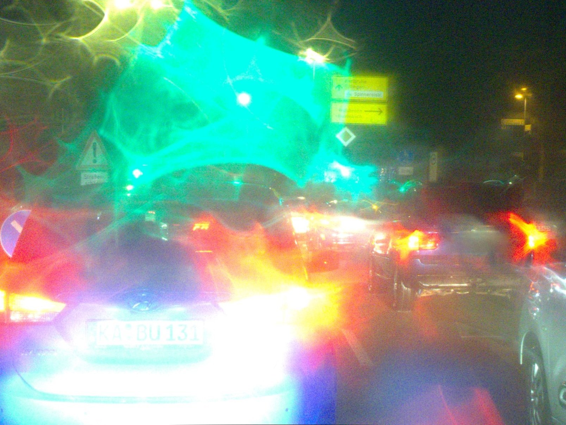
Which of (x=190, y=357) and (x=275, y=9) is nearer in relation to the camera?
(x=190, y=357)

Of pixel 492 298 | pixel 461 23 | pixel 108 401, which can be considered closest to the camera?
pixel 108 401

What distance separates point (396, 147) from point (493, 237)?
3344 cm

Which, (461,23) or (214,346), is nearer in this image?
(214,346)

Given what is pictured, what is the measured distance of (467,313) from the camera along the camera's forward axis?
1510 cm

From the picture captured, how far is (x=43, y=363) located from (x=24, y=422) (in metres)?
0.26

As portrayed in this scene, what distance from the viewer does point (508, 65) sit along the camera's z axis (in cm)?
4742

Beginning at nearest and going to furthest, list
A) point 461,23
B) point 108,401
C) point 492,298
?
1. point 108,401
2. point 492,298
3. point 461,23

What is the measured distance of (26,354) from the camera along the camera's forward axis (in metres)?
5.26

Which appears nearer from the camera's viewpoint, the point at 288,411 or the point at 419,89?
the point at 288,411

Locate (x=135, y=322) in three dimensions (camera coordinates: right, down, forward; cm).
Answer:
(-64, 48, 528)

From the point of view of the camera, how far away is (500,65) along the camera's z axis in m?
47.5

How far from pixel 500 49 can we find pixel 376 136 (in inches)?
231

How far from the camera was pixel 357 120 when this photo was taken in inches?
1903

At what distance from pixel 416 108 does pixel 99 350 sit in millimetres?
39834

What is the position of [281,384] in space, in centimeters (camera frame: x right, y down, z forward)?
(-1, 74, 526)

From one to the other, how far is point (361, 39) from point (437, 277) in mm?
33842

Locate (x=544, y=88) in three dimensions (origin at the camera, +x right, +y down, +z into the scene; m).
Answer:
(10.03, -4.73, 46.61)

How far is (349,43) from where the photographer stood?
4813 centimetres

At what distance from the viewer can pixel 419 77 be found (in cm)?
4819

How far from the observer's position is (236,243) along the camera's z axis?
211 inches

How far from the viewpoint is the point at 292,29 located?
158 ft

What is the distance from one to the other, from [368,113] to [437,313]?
3355 centimetres
